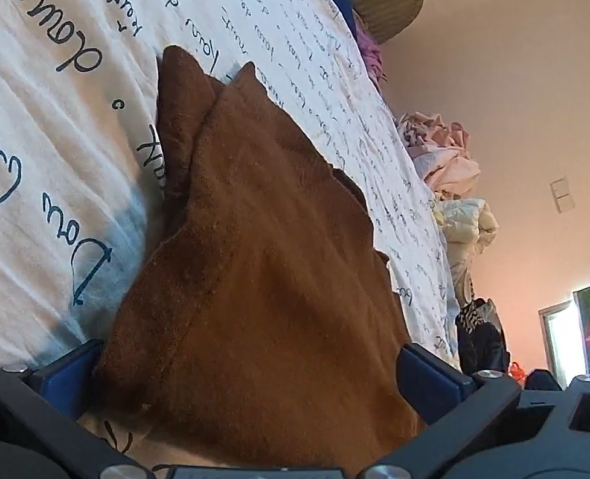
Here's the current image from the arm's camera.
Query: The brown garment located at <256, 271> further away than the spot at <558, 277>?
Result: No.
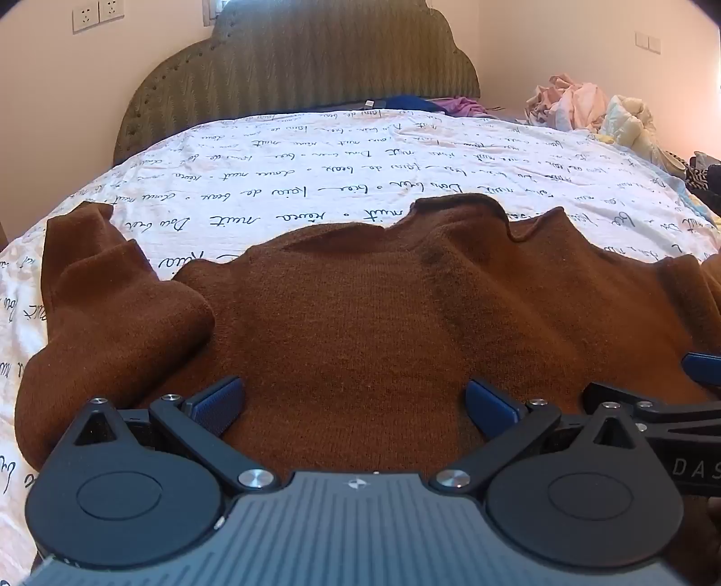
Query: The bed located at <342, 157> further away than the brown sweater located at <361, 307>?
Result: Yes.
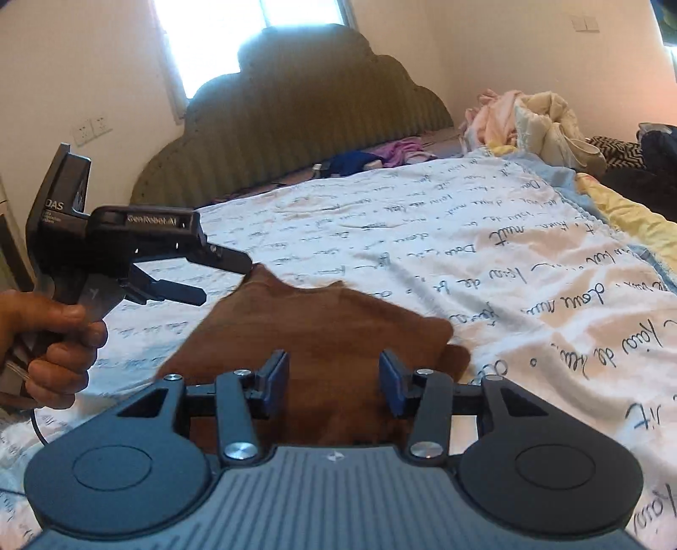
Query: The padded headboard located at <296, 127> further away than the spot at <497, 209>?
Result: Yes.
